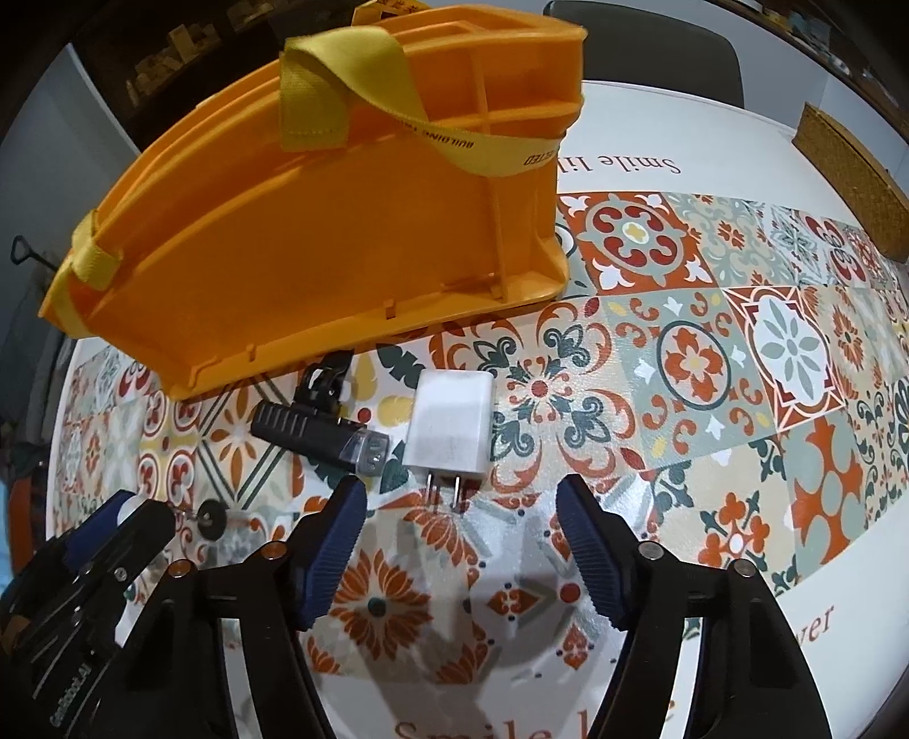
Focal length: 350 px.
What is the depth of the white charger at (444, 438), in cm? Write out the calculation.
Physical span ≈ 3.6 cm
Opposite edges: (406, 437), (490, 441)
Apparent span = √((490 − 406)² + (441 − 437)²) = 84 px
Depth = focal length × physical span ÷ apparent span = 350 × 3.6 ÷ 84 = 15.0 cm
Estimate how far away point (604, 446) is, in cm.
15.7
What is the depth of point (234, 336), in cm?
17.8
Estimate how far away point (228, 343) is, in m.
0.183
